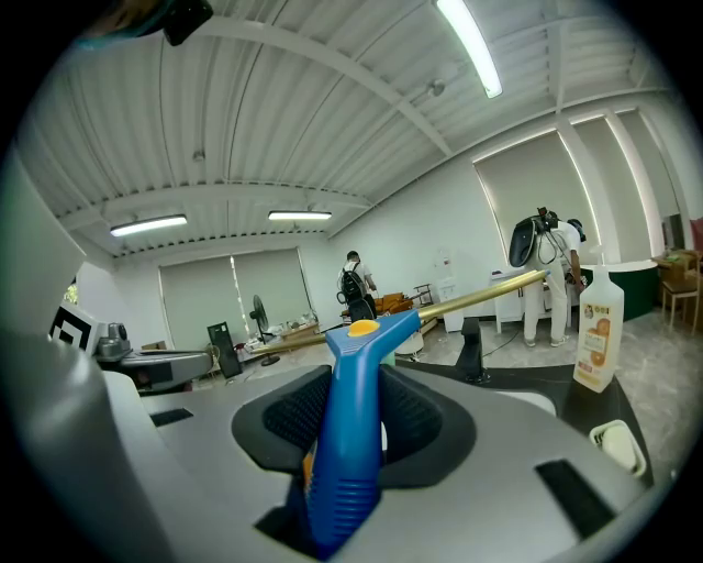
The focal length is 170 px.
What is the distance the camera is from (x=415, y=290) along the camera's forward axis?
3.441 metres

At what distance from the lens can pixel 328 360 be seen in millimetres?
2820

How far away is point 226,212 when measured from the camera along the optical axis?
2548 millimetres

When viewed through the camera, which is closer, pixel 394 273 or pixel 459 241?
pixel 459 241

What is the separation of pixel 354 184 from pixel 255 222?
2.348 meters

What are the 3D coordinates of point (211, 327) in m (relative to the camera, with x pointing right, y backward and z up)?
(-2.949, -2.689, -0.855)

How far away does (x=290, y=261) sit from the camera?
469.4 centimetres

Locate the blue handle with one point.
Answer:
[349, 434]

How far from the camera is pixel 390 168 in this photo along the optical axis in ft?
8.774

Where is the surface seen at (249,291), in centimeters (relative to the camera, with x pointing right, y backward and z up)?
(-277.7, -388.3, -18.3)

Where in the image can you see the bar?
(483, 296)

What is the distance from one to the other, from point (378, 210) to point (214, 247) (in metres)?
4.132

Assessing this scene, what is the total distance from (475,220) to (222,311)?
561.1 centimetres

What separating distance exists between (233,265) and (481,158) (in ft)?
18.867

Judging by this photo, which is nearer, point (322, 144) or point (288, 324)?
point (322, 144)

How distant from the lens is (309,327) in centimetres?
423.2

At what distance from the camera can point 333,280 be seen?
17.263ft

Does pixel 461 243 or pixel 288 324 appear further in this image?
pixel 288 324

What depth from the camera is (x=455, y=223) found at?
101.40 inches
